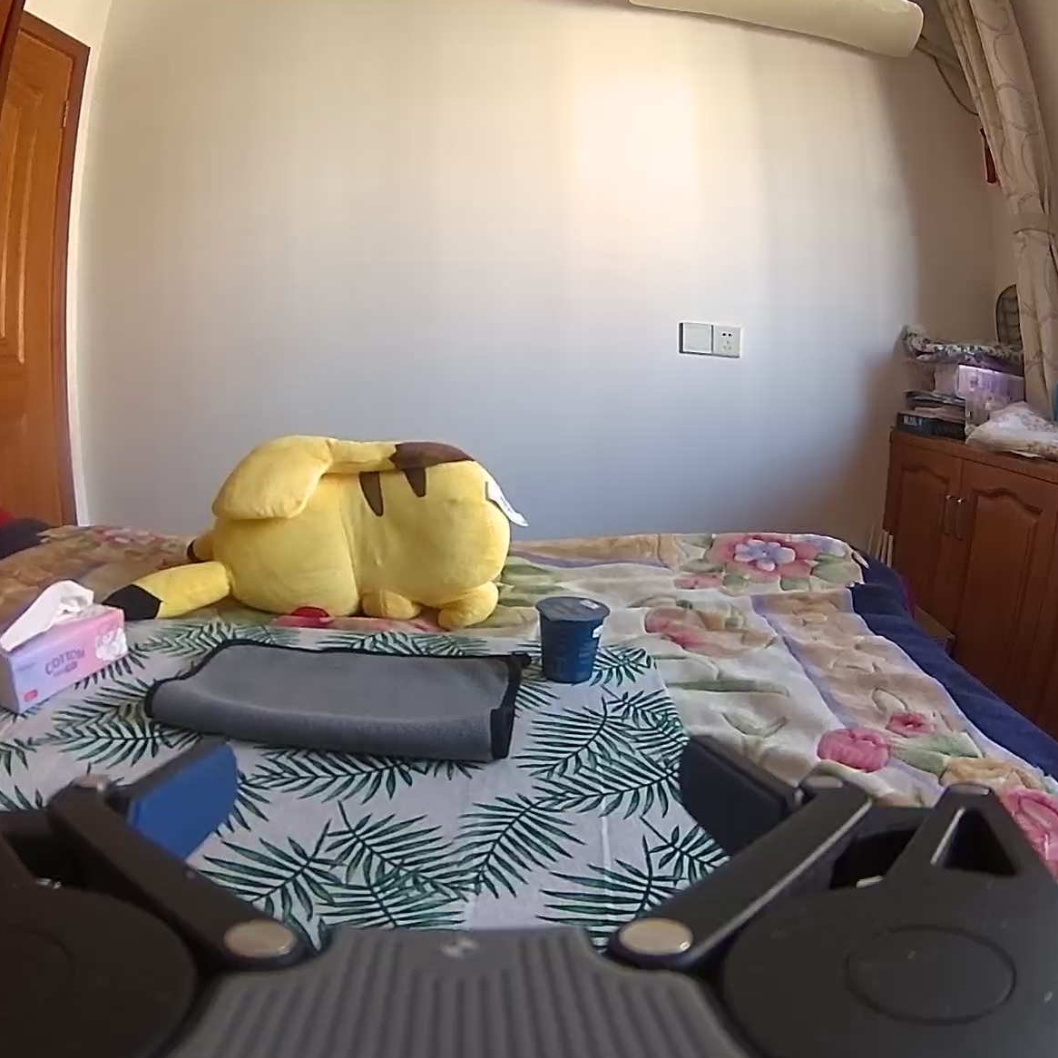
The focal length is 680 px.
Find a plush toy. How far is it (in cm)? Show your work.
Location: (339, 527)
Edge pixels: (314, 607), (320, 438)
Span in the image = √((320 − 314)² + (607 − 438)²) = 169 px
True span ≈ 21.2 cm
Distance = focal length × true span ÷ span in the image = 680 × 21.2 ÷ 169 = 85.3 cm
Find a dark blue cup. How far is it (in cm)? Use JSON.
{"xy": [572, 622], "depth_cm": 58.5}
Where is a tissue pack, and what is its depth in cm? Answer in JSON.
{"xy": [73, 650], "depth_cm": 54.7}
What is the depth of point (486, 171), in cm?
153.9
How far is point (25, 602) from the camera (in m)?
0.747
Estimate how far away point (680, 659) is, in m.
0.691
